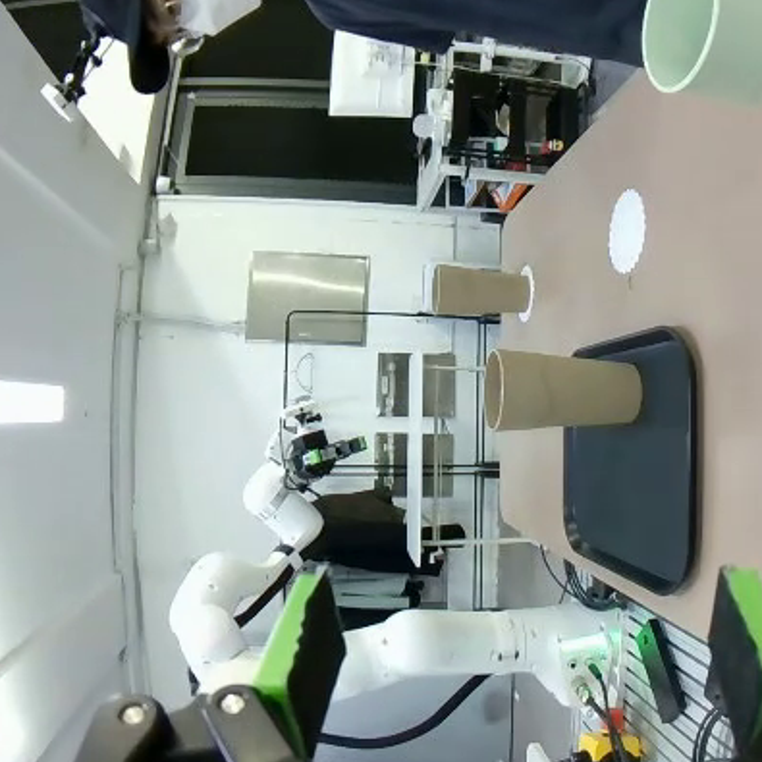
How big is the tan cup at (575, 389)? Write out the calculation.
Real span ≈ 16.9 cm
Edges: (485, 389), (641, 389)
Apparent span = 641 - 485 = 156 px
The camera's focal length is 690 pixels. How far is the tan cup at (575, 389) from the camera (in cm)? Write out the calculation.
Distance = focal length * real span / apparent span = 690 * 16.9 / 156 = 74.7 cm
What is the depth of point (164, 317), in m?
4.337
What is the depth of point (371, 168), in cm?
479.6
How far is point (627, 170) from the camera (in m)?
0.767
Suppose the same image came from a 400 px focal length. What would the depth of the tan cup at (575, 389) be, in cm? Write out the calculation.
Distance = focal length * real span / apparent span = 400 * 16.9 / 156 = 43.3 cm
